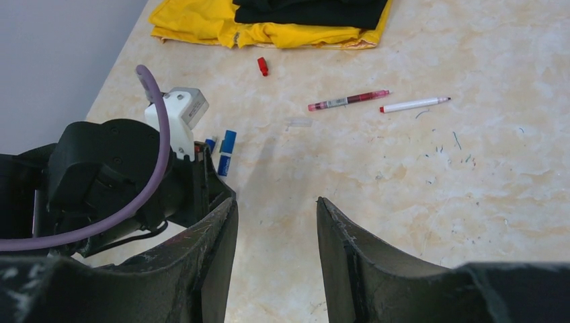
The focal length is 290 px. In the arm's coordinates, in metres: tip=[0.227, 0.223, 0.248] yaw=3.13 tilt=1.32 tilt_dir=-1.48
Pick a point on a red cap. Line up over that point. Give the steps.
Red cap: at (262, 63)
Going straight down, the gripper lands at: (352, 257)
Error right in the picture ≈ -0.118 m
Error up in the picture ≈ 0.317 m
Picture right, in the arm's axes = (cos(yaw), sin(yaw)) = (cos(3.13), sin(3.13)) = (-1.000, 0.012)
Picture up, in the arm's axes = (-sin(yaw), cos(yaw)) = (-0.012, -1.000)
Move = error right × picture right + error up × picture up = -0.118 × (-1.000, 0.012) + 0.317 × (-0.012, -1.000) = (0.114, -0.318) m
New position = tip + move = (0.227, 0.223) + (0.114, -0.318) = (0.341, -0.095) m
Distance to move = √(0.114² + (-0.318)²) = 0.338 m
Lined up before moving (within 0.02 m)? 0.338 ≥ 0.02, so no
